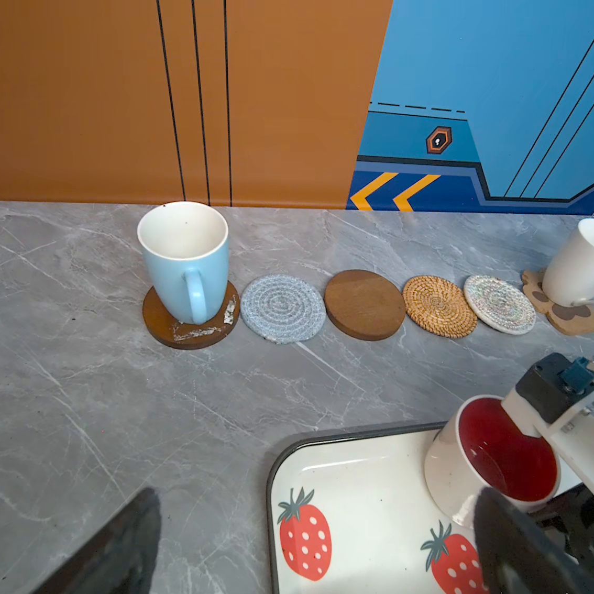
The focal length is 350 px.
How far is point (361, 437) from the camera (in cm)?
34.4
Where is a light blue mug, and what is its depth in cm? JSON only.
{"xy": [183, 230], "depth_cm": 37.1}
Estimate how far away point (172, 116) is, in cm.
48.2
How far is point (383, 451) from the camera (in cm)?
34.8
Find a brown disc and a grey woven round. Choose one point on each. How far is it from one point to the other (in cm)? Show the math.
Brown disc: pixel (364, 304), depth ~ 46.3 cm
Grey woven round: pixel (281, 302), depth ~ 44.8 cm
Offset in the image plane ~ 10.8 cm
Depth offset = 46.3 - 44.8 = 1.5 cm
Straight-line distance = sqrt(offset in the image plane**2 + depth offset**2) = sqrt(10.8**2 + 1.5**2) = 10.9 cm
